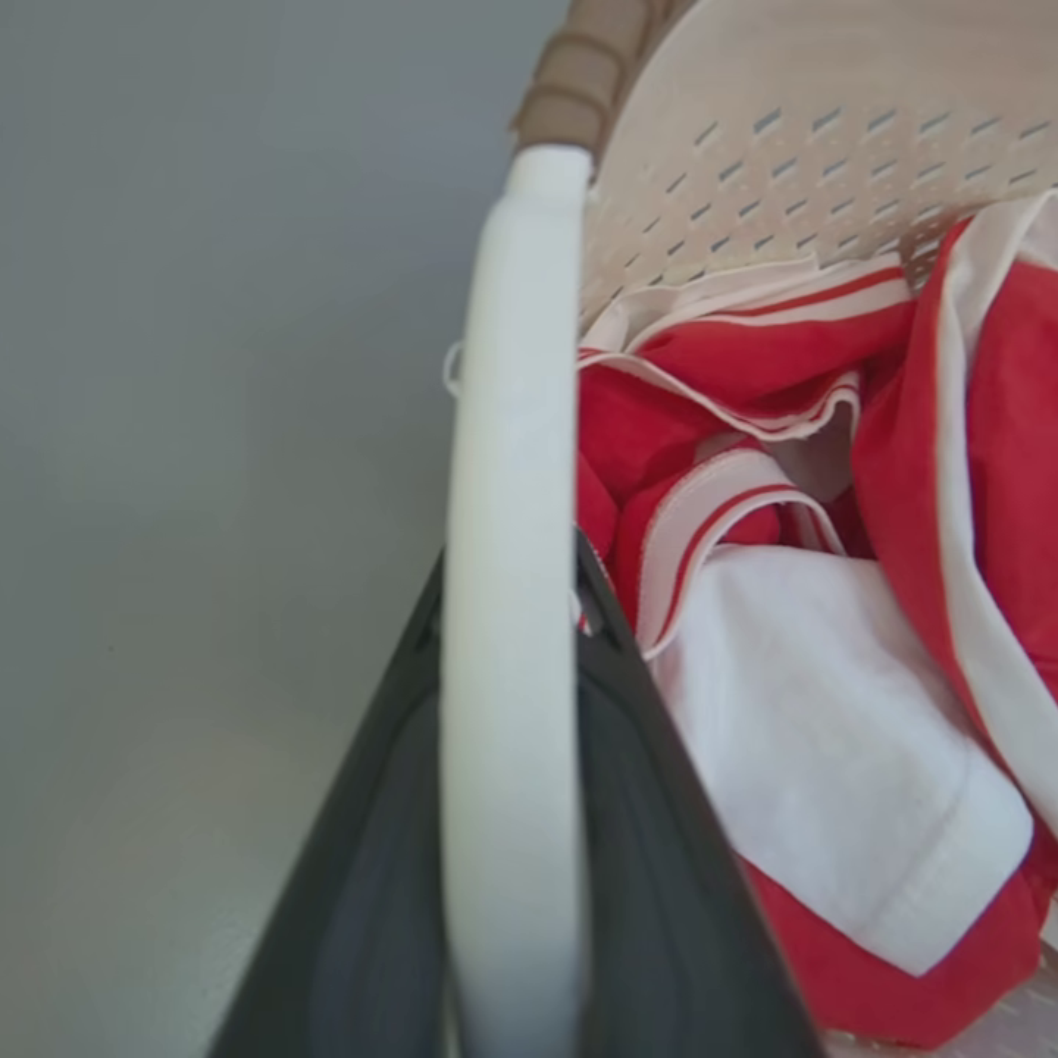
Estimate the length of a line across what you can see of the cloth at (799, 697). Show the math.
True span ≈ 9.8 cm
Edges: (712, 556), (953, 944)
Apparent span = sqrt((953 - 712)^2 + (944 - 556)^2) = 457 px
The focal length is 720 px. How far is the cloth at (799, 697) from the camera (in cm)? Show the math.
Depth = focal length * true span / apparent span = 720 * 9.8 / 457 = 15.4 cm
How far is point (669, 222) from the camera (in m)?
0.150
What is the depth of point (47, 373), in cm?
20.3
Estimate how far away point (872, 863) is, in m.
0.148
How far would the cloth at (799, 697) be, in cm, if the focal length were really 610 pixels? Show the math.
Depth = focal length * true span / apparent span = 610 * 9.8 / 457 = 13.1 cm
